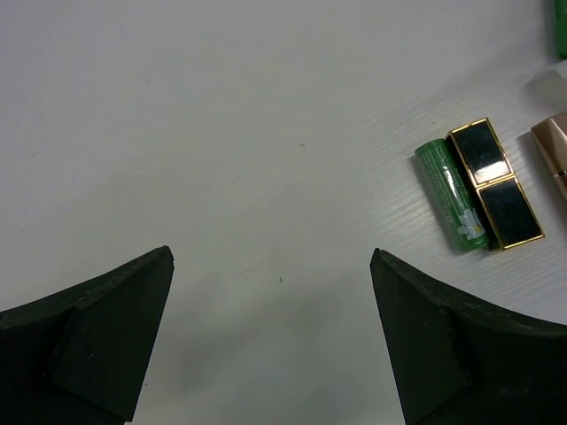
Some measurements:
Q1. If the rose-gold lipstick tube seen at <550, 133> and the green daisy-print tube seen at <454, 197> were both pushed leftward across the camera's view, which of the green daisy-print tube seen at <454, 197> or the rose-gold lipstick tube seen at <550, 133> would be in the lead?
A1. The green daisy-print tube

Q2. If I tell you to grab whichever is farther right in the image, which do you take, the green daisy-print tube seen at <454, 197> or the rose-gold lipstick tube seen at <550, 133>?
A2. The rose-gold lipstick tube

